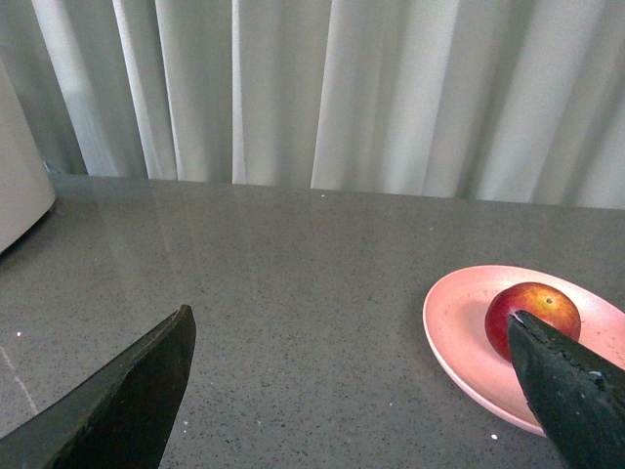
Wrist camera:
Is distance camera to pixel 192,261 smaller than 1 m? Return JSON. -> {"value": true}
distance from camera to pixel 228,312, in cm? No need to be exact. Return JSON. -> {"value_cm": 45}
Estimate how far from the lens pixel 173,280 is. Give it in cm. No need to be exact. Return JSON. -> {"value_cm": 50}
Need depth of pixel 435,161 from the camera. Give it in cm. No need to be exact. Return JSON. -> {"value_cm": 69}
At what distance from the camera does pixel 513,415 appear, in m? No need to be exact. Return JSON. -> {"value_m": 0.31}
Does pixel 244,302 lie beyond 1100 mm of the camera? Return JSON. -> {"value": false}
